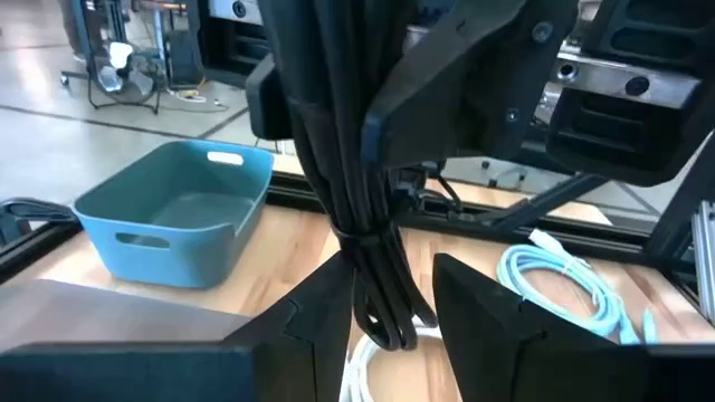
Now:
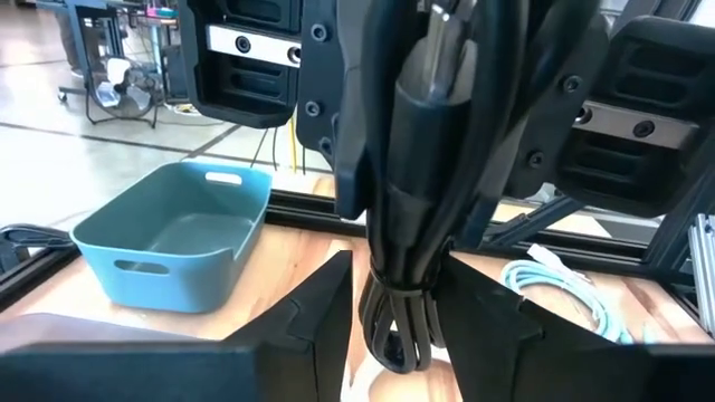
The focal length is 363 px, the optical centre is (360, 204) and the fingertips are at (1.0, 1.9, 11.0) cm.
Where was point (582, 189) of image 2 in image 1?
[577, 155]
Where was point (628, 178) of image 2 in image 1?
[626, 144]
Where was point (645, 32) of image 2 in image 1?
out of view
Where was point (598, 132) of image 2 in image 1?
[589, 91]
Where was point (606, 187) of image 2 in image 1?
[602, 153]
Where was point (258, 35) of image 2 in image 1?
out of view
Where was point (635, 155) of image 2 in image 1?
[633, 120]
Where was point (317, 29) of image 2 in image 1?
out of view
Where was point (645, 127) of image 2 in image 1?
[639, 85]
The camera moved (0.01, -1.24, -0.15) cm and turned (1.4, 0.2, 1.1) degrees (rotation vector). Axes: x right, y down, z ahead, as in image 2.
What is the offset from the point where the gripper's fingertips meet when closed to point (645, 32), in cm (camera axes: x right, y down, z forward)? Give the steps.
In image 1: out of view, so can't triangulate
Depth ≈ 10.8 cm
Right of the camera = (x − centre x) × depth ÷ focal length = (645 − 360) × 10.8 ÷ 363 = 8.5 cm
Down from the camera = (y − centre y) × depth ÷ focal length = (32 − 204) × 10.8 ÷ 363 = -5.1 cm
Offset = (right, down, depth) − fingertips = (8.5, -5.1, 10.8) − (1.0, 1.9, 11.0) = (7.5, -7.0, -0.2) cm
Between the fingers? no
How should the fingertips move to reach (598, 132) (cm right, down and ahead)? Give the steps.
In image 1: (589, 91)
Lens distortion: small
With the camera's turn undone = (589, 91) rotated by (-1.4, -0.2, -1.1) degrees = (583, 97)
Shift in y = 97 − 132 = -35 px
Pixels from centre = 97 − 204 = -107 px
Depth = (focal length × move down − pixels from centre × move ahead) ÷ shift = (363 × (-1.24) − (-107) × (-0.15)) ÷ (-35) = (-450.12 − 16.05) ÷ (-35) = -466.17 ÷ (-35) = 13.3 cm
Right of the camera = (x − centre x) × depth ÷ focal length = (598 − 360) × 13.3 ÷ 363 = 8.7 cm
Down from the camera = (y − centre y) × depth ÷ focal length = (132 − 204) × 13.3 ÷ 363 = -2.6 cm
Offset = (right, down, depth) − fingertips = (8.7, -2.6, 13.3) − (1.0, 1.9, 11.0) = (7.7, -4.5, 2.3) cm
Between the fingers? no
